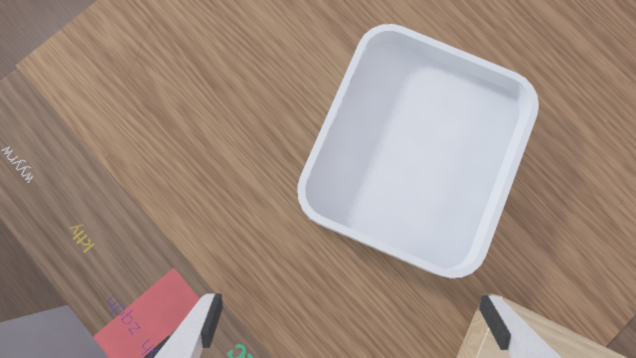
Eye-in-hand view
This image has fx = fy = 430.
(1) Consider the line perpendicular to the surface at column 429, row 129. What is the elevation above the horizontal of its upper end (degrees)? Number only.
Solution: 90
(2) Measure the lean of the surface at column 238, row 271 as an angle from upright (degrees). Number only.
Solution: 90
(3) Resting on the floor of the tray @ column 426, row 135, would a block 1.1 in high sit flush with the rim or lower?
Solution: No
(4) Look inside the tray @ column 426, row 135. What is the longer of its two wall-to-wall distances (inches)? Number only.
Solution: 4.7
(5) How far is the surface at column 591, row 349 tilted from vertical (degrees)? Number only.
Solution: 90
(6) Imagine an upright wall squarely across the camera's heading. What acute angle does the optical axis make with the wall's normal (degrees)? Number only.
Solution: 82
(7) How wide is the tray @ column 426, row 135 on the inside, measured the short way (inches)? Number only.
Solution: 4.1
